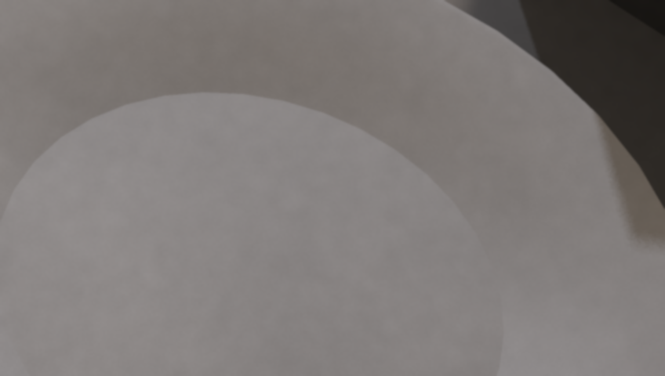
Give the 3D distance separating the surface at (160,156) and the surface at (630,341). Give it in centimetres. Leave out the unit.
14.6
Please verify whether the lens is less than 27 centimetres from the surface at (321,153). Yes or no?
No.
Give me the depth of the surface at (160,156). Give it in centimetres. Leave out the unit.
50.5
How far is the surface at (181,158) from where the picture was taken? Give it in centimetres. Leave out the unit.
50.6
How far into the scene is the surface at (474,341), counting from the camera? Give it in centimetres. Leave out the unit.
48.6
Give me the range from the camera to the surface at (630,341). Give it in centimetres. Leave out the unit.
48.5
